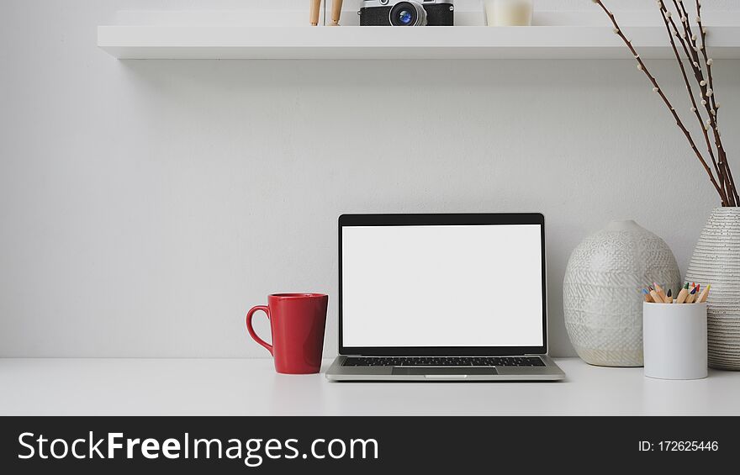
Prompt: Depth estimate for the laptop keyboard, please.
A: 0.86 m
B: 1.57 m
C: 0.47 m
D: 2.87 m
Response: B

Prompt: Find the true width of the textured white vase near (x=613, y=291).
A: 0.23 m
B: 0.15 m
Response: B

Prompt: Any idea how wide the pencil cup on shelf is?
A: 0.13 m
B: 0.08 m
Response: B

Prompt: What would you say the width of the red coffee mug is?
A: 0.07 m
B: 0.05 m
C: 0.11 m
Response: C

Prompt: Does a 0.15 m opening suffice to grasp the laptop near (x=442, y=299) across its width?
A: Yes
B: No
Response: B

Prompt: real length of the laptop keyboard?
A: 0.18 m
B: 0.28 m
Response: B

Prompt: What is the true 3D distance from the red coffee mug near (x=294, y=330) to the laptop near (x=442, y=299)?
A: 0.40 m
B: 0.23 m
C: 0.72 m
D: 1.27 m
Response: B

